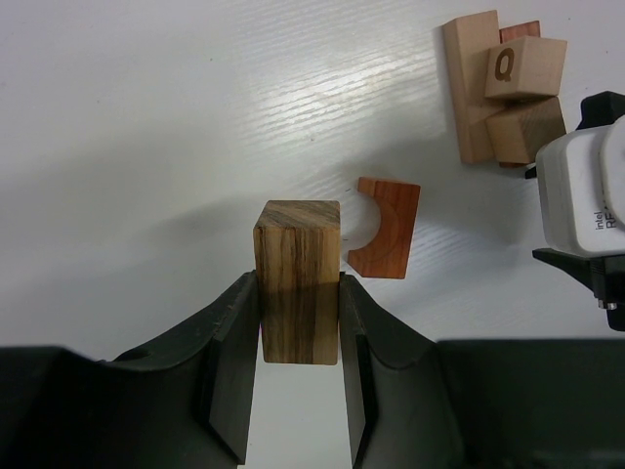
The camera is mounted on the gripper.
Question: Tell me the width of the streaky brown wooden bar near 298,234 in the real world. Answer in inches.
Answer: Approximately 1.1 in.

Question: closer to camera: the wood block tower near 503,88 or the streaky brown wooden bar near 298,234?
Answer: That's the streaky brown wooden bar.

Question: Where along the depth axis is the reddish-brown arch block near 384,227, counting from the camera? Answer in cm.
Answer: About 25.1 cm.

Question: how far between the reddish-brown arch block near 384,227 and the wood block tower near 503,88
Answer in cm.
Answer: Best guess: 11.0 cm.

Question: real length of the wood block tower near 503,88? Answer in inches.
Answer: Approximately 3.5 in.

